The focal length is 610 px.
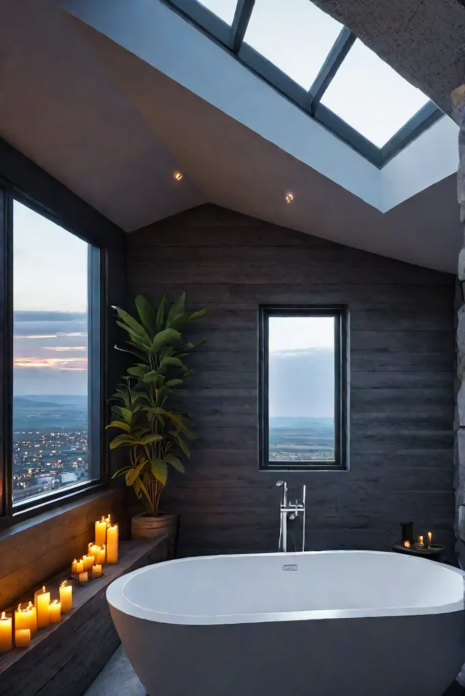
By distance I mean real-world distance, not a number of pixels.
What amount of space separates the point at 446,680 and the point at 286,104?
2780 mm

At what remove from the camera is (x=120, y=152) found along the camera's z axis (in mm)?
3398

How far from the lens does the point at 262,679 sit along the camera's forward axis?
2471 millimetres

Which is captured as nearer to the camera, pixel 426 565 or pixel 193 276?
pixel 426 565

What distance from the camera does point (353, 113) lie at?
10.5 ft

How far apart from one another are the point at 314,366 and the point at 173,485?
53.1 inches

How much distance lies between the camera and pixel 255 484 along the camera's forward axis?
4332 millimetres

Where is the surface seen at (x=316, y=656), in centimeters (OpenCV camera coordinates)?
(34, 125, 248)

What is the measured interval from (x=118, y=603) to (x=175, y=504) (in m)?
1.79

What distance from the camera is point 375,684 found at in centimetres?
252

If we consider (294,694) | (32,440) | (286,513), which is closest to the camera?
(294,694)

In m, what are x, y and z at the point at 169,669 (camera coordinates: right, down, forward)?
(-0.25, 1.30, 2.47)

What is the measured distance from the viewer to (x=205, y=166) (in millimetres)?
3699

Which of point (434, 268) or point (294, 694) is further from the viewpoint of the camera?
point (434, 268)

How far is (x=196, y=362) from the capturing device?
4.39 metres

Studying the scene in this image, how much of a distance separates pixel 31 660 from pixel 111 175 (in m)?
2.54

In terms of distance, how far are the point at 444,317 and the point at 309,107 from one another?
1.92m

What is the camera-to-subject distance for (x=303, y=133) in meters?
3.20

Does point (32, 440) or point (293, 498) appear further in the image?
point (293, 498)

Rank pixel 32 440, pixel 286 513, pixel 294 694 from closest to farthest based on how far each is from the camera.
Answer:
pixel 294 694 → pixel 32 440 → pixel 286 513

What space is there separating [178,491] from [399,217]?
2379 millimetres

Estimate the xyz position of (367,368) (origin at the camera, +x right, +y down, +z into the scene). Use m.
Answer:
(0.96, 0.15, 4.36)

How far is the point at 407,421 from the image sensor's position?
4.34 m
